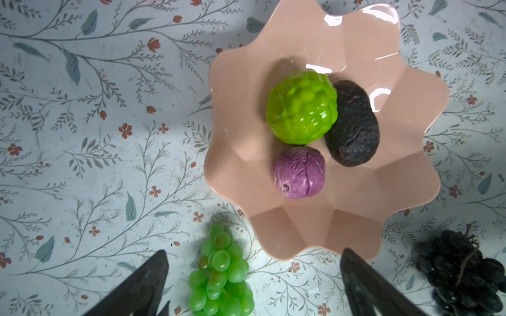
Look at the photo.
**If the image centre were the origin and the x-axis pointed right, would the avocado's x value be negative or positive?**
positive

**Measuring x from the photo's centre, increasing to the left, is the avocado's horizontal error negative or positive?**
negative

